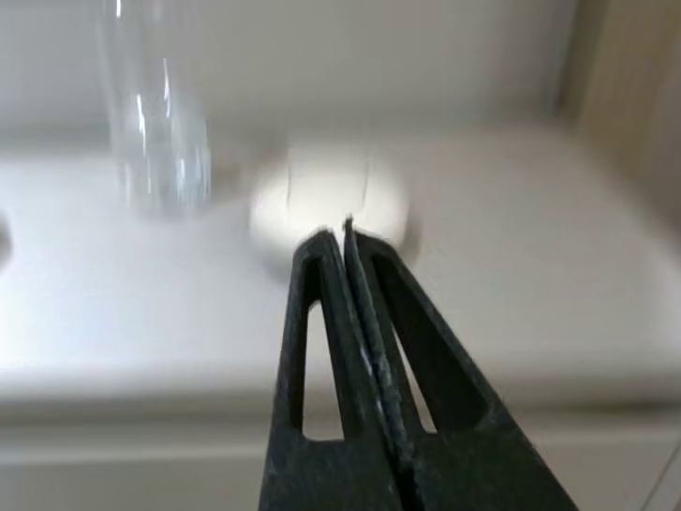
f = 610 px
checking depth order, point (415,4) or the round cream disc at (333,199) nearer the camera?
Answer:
The round cream disc at (333,199) is closer to the camera.
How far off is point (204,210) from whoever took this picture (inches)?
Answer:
Roughly 18.4 in.
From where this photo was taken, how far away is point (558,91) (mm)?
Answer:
Roughly 567 mm.
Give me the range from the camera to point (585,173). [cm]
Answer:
About 52.5 cm from the camera.
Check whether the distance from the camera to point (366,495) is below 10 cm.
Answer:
Yes
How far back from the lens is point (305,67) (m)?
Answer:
It's roughly 0.536 m from the lens.
